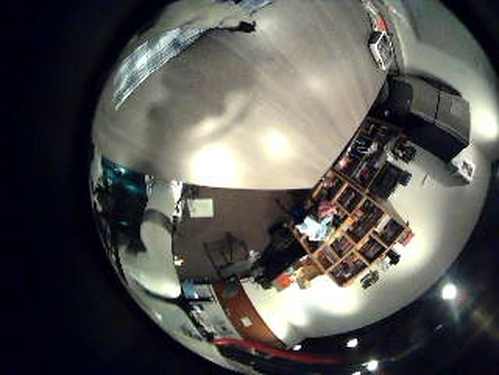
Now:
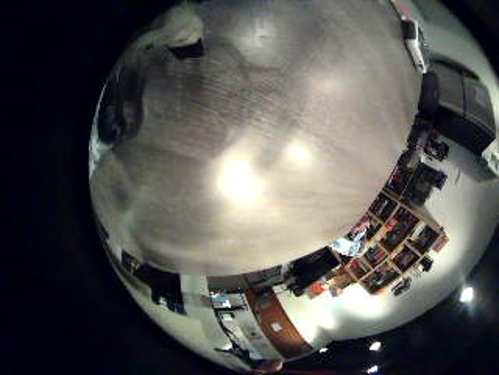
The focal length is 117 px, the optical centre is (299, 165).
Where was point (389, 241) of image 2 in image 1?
[355, 232]
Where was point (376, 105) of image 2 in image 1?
[331, 71]
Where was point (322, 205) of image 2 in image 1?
[291, 121]
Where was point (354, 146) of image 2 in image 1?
[315, 88]
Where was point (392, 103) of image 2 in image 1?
[345, 76]
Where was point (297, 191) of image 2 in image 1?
[278, 97]
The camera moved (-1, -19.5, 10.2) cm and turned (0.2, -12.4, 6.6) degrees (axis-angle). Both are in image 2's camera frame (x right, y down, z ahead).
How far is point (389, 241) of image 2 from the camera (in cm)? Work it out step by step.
In image 1: (355, 232)
Lens distortion: too large to triangulate
Depth by eye ≈ 132.4 cm
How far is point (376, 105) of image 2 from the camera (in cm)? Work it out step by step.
In image 1: (331, 71)
Lens distortion: too large to triangulate
Depth by eye ≈ 16.7 cm
